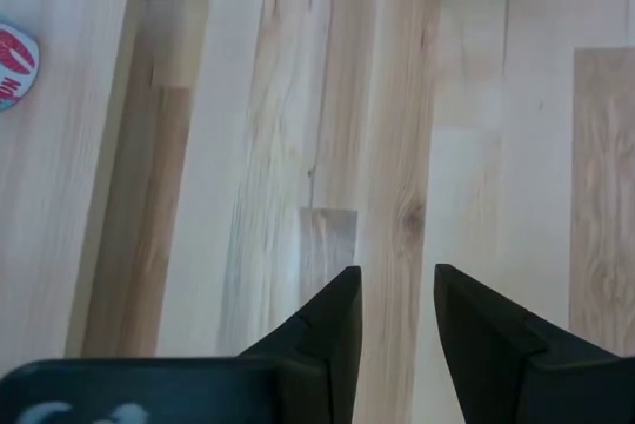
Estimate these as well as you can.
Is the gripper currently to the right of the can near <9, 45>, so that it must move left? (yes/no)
Yes.
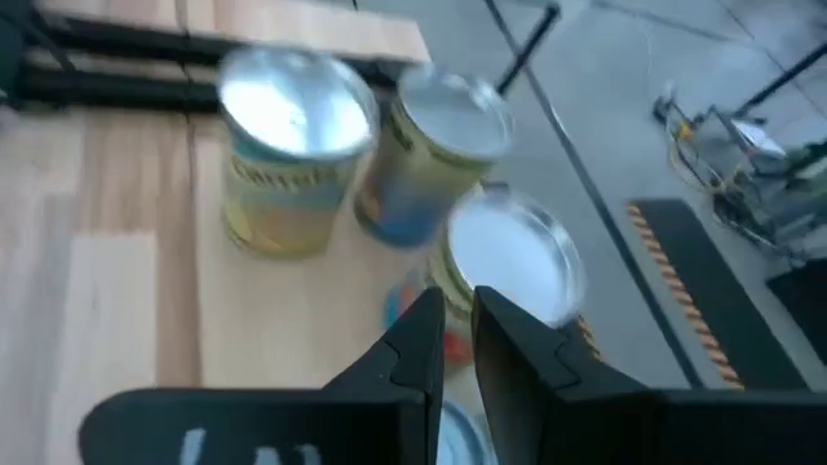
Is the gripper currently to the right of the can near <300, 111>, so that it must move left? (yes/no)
Yes.
